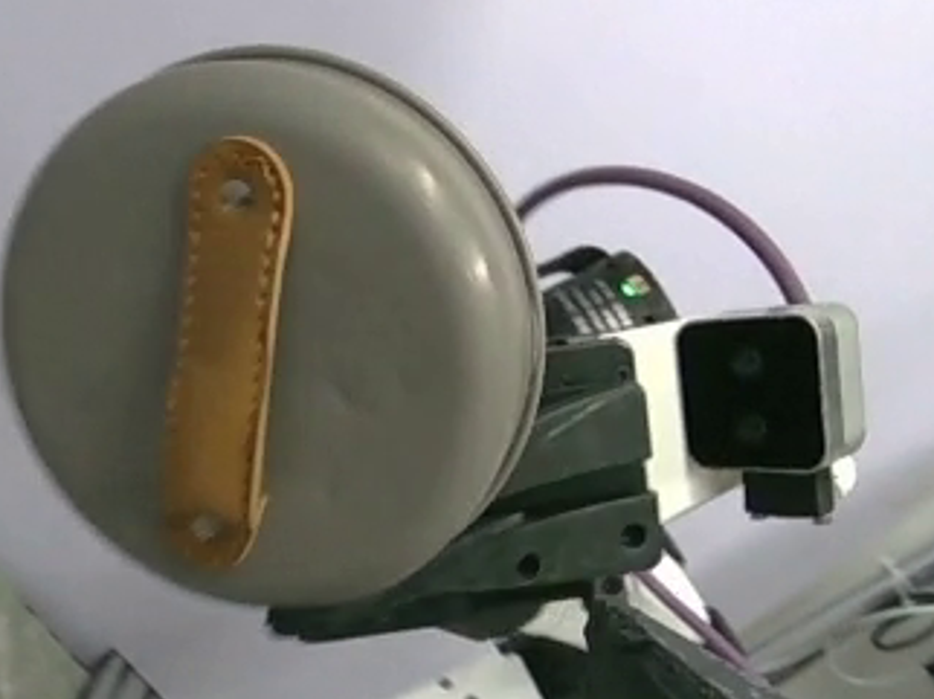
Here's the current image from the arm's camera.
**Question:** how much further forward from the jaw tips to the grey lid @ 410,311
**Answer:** 0.072 metres

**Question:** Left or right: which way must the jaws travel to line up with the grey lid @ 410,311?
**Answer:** right

